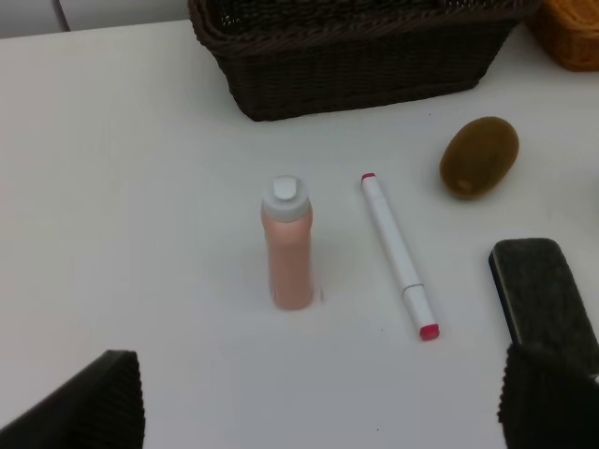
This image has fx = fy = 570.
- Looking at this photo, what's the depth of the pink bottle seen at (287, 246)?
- The camera is 36.7cm from the pink bottle seen at (287, 246).
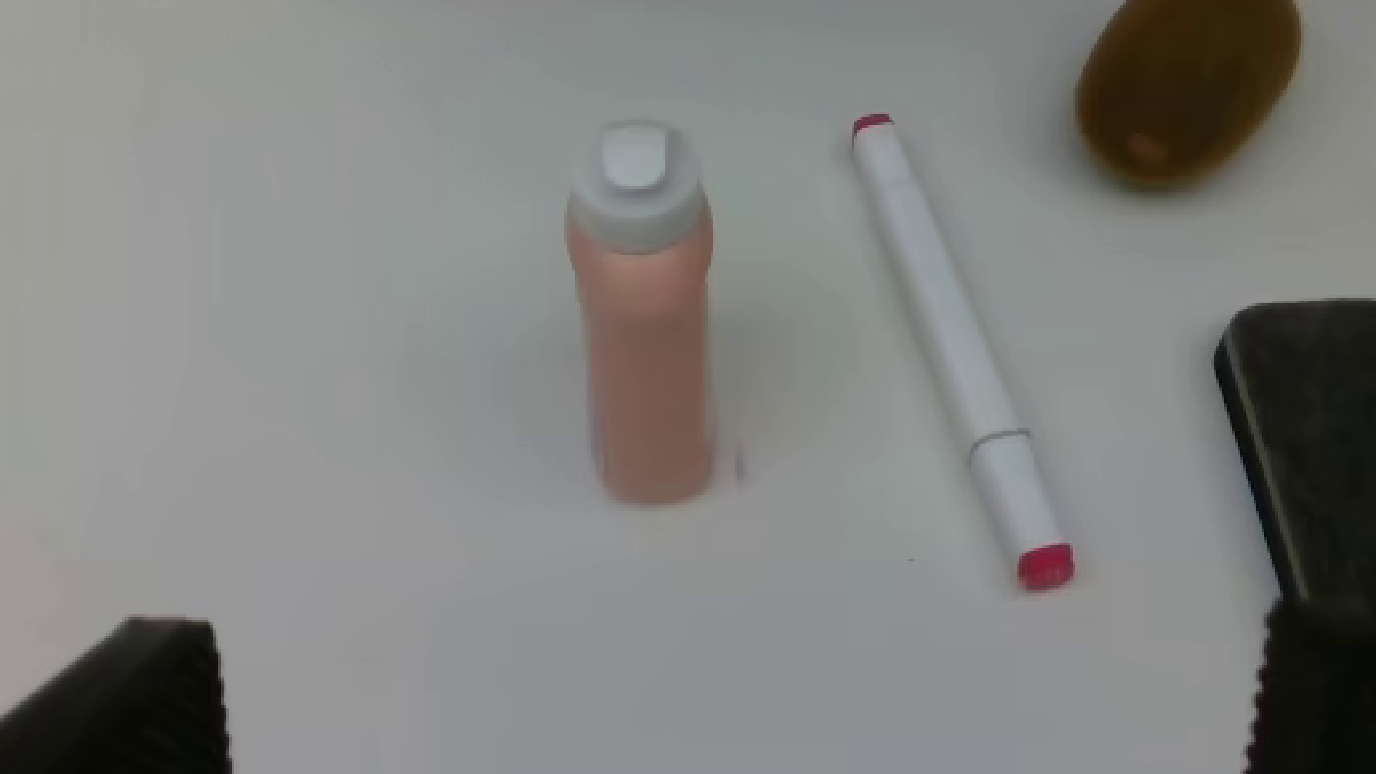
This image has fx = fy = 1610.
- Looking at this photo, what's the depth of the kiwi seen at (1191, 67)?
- The camera is 46.2cm from the kiwi seen at (1191, 67).
